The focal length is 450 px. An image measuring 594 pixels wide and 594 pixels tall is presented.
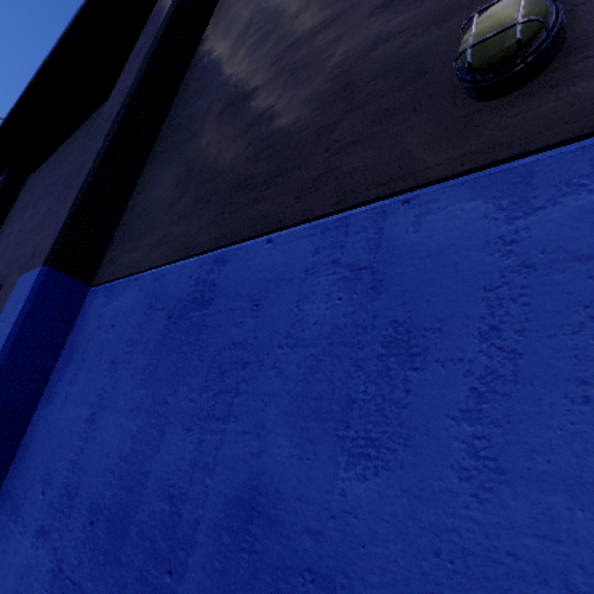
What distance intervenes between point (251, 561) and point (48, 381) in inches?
150

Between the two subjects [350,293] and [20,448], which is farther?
[20,448]

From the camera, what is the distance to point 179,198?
4527mm

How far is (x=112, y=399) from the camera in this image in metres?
3.54

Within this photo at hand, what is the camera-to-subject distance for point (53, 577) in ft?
9.53

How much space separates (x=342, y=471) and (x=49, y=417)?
3.64 m

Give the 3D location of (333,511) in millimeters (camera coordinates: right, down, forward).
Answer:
(150, 857, 1675)

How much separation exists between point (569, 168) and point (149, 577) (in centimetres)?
273

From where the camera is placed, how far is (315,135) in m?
3.21

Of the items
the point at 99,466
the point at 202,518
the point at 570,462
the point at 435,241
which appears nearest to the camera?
the point at 570,462

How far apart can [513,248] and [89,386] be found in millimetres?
3615

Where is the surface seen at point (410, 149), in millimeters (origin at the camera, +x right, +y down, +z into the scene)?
(605, -752, 2427)

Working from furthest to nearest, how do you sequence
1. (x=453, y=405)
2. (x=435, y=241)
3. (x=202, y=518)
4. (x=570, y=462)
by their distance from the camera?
(x=202, y=518)
(x=435, y=241)
(x=453, y=405)
(x=570, y=462)

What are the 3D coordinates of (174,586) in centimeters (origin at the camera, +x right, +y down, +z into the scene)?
(-60, 144, 208)

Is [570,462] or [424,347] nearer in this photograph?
[570,462]

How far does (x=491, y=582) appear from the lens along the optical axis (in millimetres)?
1190

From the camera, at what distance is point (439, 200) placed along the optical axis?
6.89 feet

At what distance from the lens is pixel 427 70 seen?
2661 millimetres

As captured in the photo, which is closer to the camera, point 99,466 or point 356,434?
point 356,434

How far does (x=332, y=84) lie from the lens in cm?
339

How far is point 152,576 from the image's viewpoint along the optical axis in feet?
7.31

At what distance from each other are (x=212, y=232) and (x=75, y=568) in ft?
8.32

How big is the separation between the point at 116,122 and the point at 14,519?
442 cm
